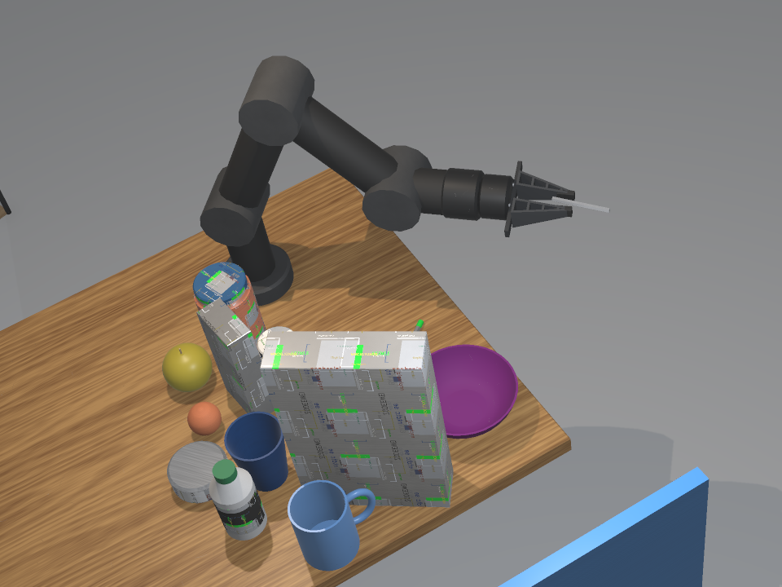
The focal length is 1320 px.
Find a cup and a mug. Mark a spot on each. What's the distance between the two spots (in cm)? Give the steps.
Cup: at (256, 443), depth ≈ 182.4 cm
Mug: at (322, 513), depth ≈ 174.8 cm
Gap in the image plane ≈ 12.6 cm
Depth gap = 182.4 - 174.8 = 7.6 cm
Total distance = √(gap in the image plane² + depth gap²) = √(12.6² + 7.6²) = 14.7 cm
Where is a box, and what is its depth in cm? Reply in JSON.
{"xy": [235, 356], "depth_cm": 178.4}
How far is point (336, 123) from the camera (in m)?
1.779
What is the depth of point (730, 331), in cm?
299.1
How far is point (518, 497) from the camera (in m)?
2.783
